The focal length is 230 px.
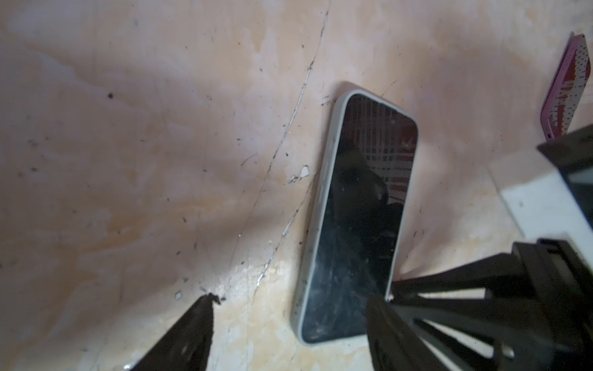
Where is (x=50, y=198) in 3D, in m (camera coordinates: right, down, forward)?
(-0.092, 0.004, 0.083)

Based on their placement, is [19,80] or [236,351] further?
[236,351]

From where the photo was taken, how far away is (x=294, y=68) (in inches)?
4.98

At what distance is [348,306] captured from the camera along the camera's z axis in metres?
0.152

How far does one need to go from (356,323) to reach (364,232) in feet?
0.192

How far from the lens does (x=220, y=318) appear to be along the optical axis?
120 millimetres

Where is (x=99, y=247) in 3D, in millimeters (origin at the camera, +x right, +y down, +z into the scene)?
(-81, 24, 92)

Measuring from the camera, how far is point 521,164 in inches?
4.01

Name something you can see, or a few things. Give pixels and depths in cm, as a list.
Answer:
- phone case [323,196]: 13.5 cm

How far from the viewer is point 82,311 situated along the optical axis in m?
0.092

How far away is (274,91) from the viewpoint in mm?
122

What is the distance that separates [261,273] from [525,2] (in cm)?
38.1

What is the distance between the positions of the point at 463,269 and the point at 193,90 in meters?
0.195

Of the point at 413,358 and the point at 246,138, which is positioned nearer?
the point at 413,358

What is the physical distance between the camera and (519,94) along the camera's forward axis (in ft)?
0.878

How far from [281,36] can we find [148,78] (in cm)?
6.9

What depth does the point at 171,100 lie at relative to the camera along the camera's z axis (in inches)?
3.90

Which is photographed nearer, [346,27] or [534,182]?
[534,182]
